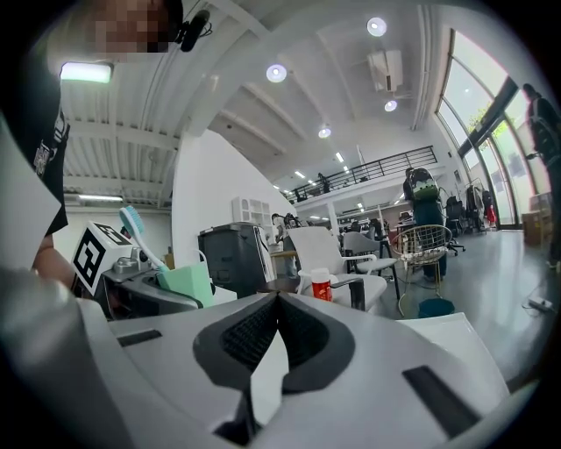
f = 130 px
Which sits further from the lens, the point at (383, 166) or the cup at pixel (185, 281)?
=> The point at (383, 166).
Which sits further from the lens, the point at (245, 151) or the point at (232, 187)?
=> The point at (245, 151).
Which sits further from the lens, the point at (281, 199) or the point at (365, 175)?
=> The point at (365, 175).
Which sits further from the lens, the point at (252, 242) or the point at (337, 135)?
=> The point at (337, 135).
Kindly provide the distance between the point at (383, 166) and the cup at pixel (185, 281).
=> 659 cm.
